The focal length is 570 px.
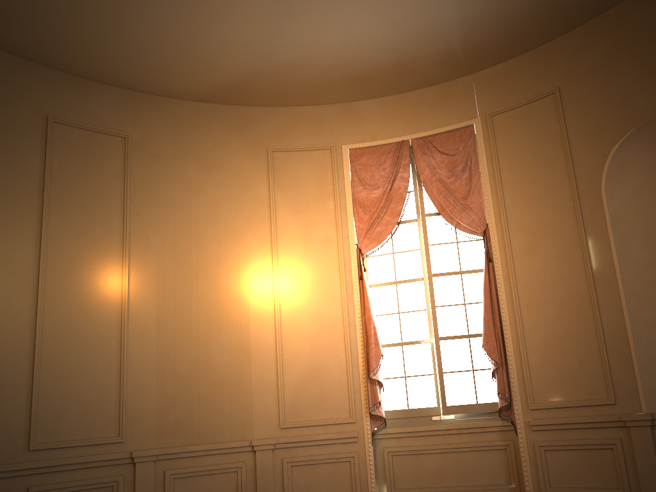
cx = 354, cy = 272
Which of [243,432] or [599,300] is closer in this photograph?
[599,300]

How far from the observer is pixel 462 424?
17.2 ft

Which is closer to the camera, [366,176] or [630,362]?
[630,362]

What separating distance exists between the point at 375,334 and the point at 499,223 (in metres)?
1.55

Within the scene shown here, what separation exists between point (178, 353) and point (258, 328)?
76 cm

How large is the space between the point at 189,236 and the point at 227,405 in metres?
1.63

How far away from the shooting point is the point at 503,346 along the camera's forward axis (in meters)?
5.13

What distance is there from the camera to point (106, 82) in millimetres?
5374

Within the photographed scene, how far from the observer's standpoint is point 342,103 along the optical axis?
19.8 feet

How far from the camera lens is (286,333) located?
545 cm

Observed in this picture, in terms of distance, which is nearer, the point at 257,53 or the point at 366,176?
the point at 257,53

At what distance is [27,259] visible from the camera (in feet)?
15.1

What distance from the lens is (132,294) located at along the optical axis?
5067 millimetres

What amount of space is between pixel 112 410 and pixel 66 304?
960 millimetres

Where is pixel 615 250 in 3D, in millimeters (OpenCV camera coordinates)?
(2136, -175, 4638)

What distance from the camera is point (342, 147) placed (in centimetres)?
593

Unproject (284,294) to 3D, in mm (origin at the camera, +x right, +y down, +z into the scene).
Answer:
(-683, 216, 5536)

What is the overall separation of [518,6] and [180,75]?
309cm

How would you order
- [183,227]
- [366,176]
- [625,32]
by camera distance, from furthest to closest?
[366,176], [183,227], [625,32]

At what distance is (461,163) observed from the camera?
5.50 meters

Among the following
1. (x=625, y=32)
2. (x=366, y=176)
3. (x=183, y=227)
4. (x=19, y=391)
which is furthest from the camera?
(x=366, y=176)

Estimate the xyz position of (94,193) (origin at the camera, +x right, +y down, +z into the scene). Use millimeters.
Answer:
(-2327, -709, 5090)

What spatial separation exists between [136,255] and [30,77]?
5.80 feet
